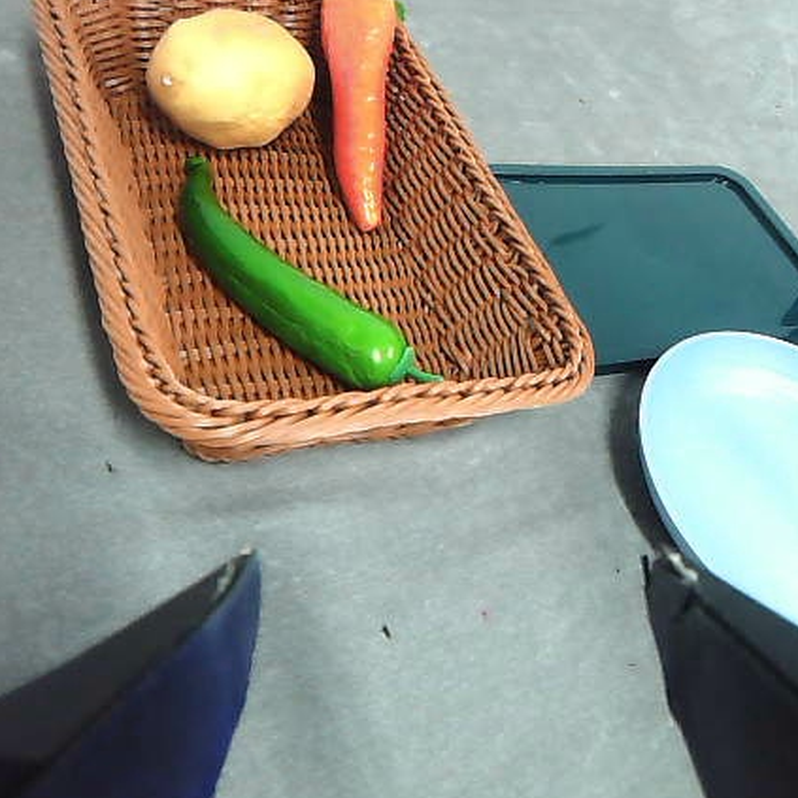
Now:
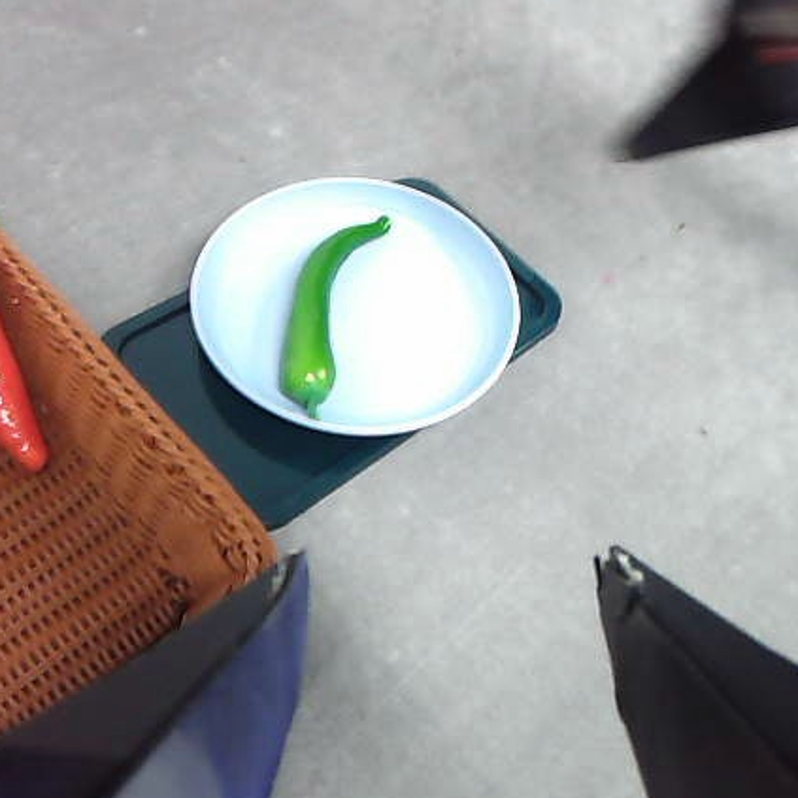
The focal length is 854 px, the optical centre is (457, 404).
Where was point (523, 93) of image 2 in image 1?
out of view
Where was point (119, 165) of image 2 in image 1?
[477, 59]
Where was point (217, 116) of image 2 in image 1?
[565, 62]
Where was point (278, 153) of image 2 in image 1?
[611, 109]
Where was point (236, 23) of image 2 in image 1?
[594, 10]
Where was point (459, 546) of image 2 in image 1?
[725, 468]
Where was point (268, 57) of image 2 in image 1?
[616, 42]
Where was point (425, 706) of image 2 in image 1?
hidden
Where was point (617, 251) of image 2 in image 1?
out of view
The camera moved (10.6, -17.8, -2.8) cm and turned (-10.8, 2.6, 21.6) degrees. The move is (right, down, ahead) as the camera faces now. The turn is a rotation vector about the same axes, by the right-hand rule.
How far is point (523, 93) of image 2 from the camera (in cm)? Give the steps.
In image 1: out of view, so can't triangulate
Depth ≈ 70.7 cm
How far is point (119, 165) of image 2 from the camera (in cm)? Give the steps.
In image 1: (477, 59)
Lens distortion: small
Without the rotation = (477, 59) rotated by (10.8, -2.6, -21.6) degrees = (265, -117)
Shift in y = -117 - 165 = -282 px
Pixels from centre = -117 - 404 = -521 px
Depth = (focal length · move down - pixels from centre · move ahead) / shift = (854 · (-17.8) - (-521) · (-2.8)) / (-282) = (-15201.2 - 1458.8) / (-282) = -16660 / (-282) = 59.1 cm
